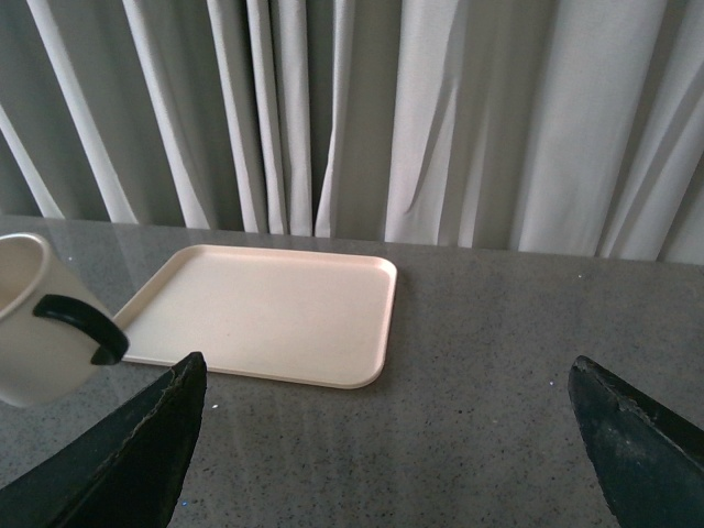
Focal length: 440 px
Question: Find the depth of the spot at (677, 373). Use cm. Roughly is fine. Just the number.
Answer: 42

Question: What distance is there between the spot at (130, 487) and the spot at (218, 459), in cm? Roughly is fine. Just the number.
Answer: 31

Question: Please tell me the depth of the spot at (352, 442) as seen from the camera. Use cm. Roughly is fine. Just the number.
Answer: 36

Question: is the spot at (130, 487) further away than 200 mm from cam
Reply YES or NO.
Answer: NO

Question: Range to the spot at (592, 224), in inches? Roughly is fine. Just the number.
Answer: 22

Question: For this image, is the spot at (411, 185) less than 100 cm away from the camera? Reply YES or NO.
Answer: YES

